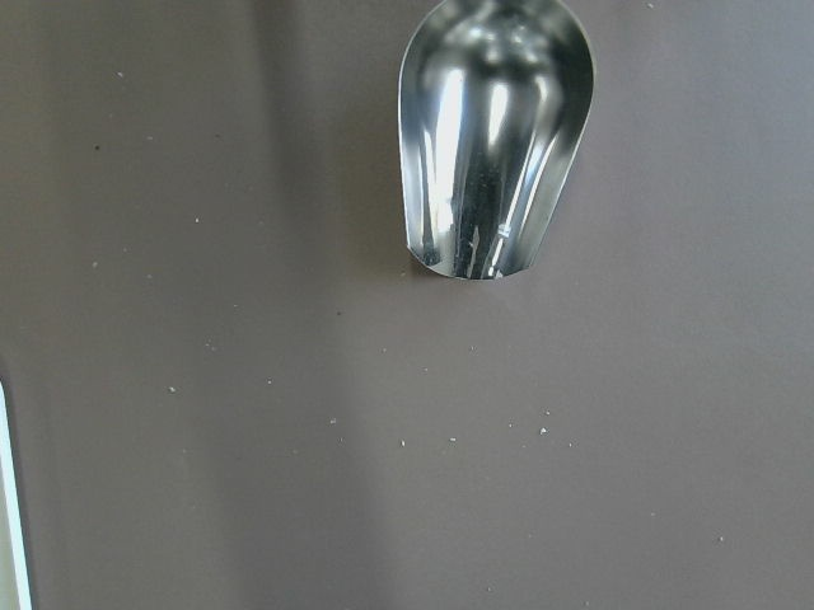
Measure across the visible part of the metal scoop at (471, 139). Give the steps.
Physical size ≈ 8.9 cm
Edges: (401, 139), (579, 139)
Apparent size = 579 − 401 = 178 px
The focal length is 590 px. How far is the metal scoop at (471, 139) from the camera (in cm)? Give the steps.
Depth = focal length × physical size / apparent size = 590 × 8.9 / 178 = 29.5 cm
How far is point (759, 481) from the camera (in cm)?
33.3
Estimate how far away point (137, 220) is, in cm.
33.6
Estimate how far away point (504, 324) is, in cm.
33.3
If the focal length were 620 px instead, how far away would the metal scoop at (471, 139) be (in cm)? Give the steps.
Depth = focal length × physical size / apparent size = 620 × 8.9 / 178 = 31.0 cm
